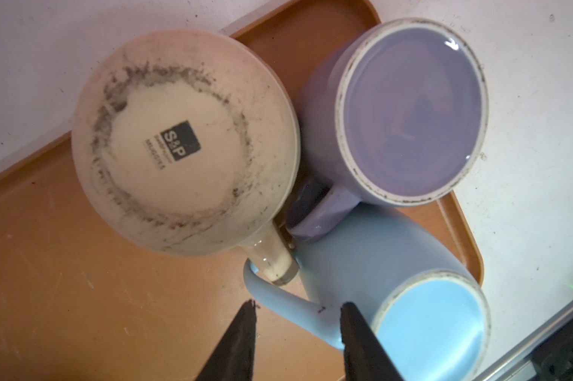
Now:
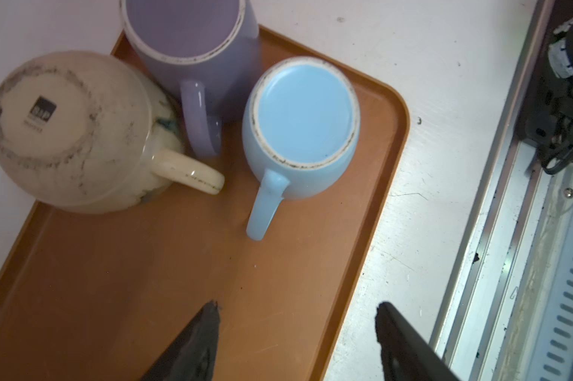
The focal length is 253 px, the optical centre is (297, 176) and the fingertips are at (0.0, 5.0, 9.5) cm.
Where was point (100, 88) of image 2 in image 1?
[264, 156]
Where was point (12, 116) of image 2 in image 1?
[134, 125]
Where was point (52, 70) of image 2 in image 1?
[221, 98]
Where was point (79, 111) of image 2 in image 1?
[224, 174]
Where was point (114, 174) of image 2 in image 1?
[208, 250]
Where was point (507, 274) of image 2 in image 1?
out of view
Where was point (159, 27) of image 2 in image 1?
[364, 119]
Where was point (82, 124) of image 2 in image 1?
[220, 194]
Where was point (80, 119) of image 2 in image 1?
[220, 186]
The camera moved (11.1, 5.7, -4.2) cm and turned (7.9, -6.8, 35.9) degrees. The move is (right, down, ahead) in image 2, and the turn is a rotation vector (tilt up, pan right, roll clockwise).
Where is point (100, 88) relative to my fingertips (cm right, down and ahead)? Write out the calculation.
In image 1: (264, 156)
Lens distortion: small
Without the rotation = (264, 156) rotated by (-7.9, 6.8, -35.9) degrees = (297, 203)
Shift in x = 297 - 100 = 197 px
Pixels from centre = 297 - 297 = 0 px
Depth = (focal length · move right - pixels from centre · move ahead) / shift = (253 · 11.1 - 0 · (-4.2)) / 197 = (2808.3 - 0) / 197 = 2808.3 / 197 = 14.3 cm
Right of the camera ≈ -11.2 cm
Down from the camera ≈ -4.7 cm
From the fingertips = (right, down, depth) - fingertips = (-11.2, -4.7, 14.3) - (0.0, 5.0, 9.5) = (-11.2, -9.7, 4.8) cm
Between the fingers? no
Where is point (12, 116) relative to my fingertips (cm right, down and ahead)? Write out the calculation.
In image 1: (134, 125)
Lens distortion: small
Without the rotation = (134, 125) rotated by (-7.9, 6.8, -35.9) degrees = (182, 250)
Shift in x = 182 - 12 = 170 px
Pixels from centre = 182 - 297 = -115 px
Depth = (focal length · move right - pixels from centre · move ahead) / shift = (253 · 11.1 - (-115) · (-4.2)) / 170 = (2808.3 - 483) / 170 = 2325.3 / 170 = 13.7 cm
Right of the camera ≈ -15.5 cm
Down from the camera ≈ -3.0 cm
From the fingertips = (right, down, depth) - fingertips = (-15.5, -3.0, 13.7) - (0.0, 5.0, 9.5) = (-15.5, -8.0, 4.2) cm
Between the fingers? no
